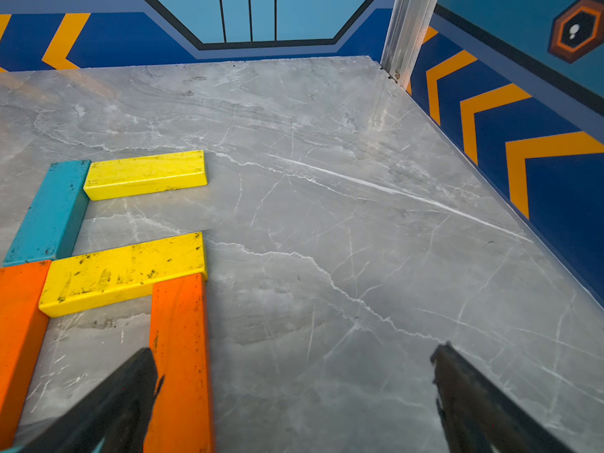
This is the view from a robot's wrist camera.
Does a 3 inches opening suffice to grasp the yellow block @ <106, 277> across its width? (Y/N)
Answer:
Y
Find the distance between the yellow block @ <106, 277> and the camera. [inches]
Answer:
6.6 inches
